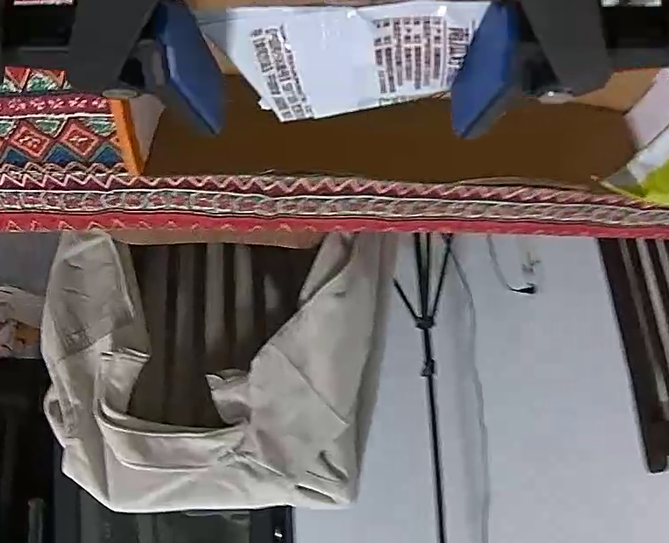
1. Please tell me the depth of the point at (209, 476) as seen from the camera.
992 mm.
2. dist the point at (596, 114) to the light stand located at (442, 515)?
1424 mm.
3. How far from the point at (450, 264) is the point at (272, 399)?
971 mm.
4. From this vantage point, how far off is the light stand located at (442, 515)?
1612 mm.
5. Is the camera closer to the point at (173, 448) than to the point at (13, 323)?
Yes.
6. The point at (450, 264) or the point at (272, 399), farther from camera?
The point at (450, 264).
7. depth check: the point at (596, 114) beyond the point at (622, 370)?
No.
